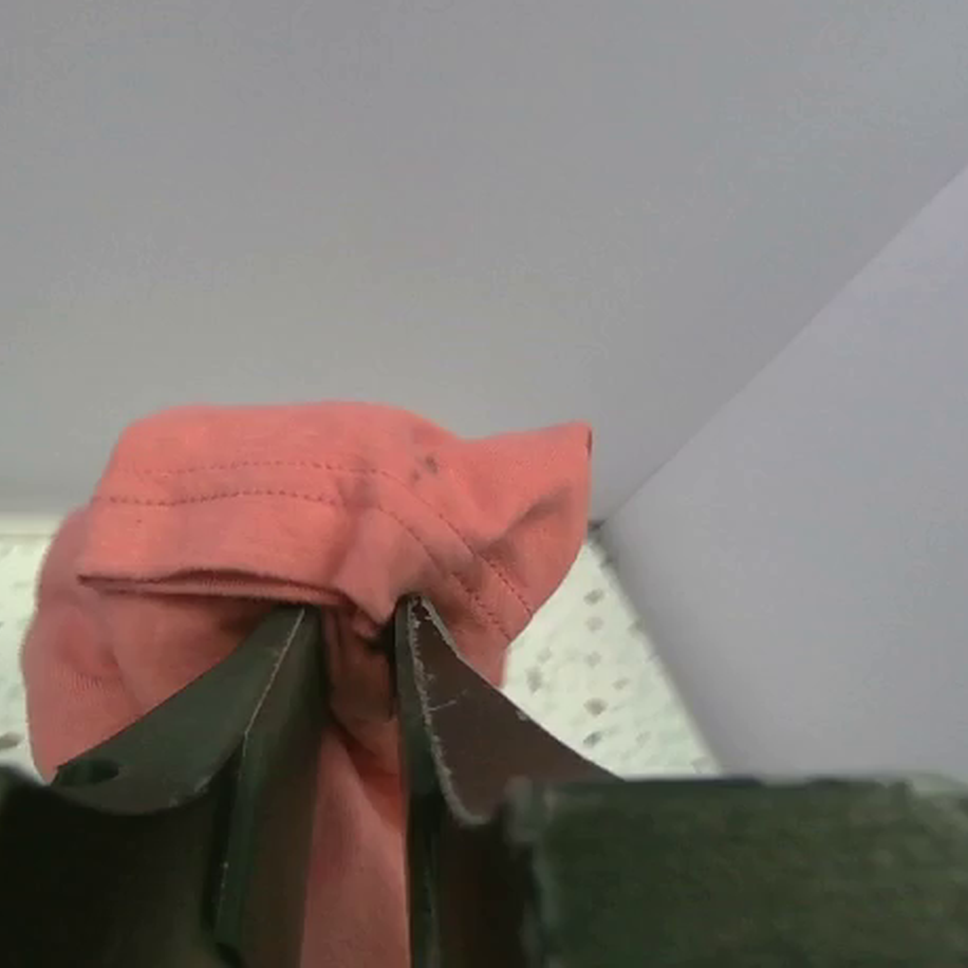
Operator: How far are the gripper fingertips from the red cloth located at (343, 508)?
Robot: approximately 2.1cm
